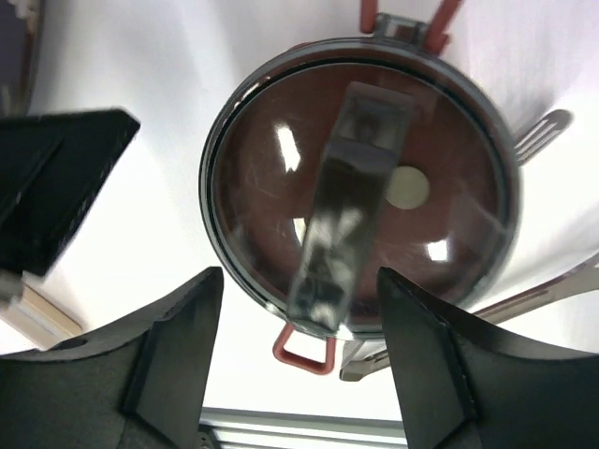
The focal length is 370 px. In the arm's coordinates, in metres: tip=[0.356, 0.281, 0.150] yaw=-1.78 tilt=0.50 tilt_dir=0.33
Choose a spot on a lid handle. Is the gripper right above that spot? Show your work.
Lid handle: at (365, 145)
Where the gripper would land: (299, 275)
Error right in the image ≈ 0.023 m
Error up in the image ≈ 0.052 m
Image right, in the arm's axes = (cos(yaw), sin(yaw)) = (cos(-1.78), sin(-1.78)) = (-0.208, -0.978)
Image up, in the arm's axes = (-sin(yaw), cos(yaw)) = (0.978, -0.208)
Move = error right × image right + error up × image up = 0.023 × (-0.208, -0.978) + 0.052 × (0.978, -0.208) = (0.046, -0.033) m
Target = tip + move = (0.356, 0.281) + (0.046, -0.033) = (0.402, 0.248) m
Length of the move = √(0.046² + (-0.033)²) = 0.057 m
Lined up (within 0.02 m)? 0.057 ≥ 0.02, so no
